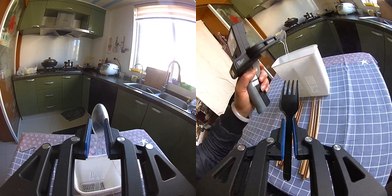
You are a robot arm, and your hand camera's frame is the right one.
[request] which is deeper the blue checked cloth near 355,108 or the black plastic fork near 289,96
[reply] The blue checked cloth.
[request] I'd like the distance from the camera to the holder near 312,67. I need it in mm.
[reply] Approximately 228 millimeters.
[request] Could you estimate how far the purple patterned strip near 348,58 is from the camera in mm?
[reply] Approximately 363 millimeters.
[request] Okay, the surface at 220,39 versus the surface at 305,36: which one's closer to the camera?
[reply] The surface at 220,39.
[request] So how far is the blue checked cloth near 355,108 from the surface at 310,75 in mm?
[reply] Approximately 164 millimeters.
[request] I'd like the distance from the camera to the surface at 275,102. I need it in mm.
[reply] Approximately 427 millimeters.
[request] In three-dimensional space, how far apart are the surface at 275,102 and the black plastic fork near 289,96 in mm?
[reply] Approximately 290 millimeters.
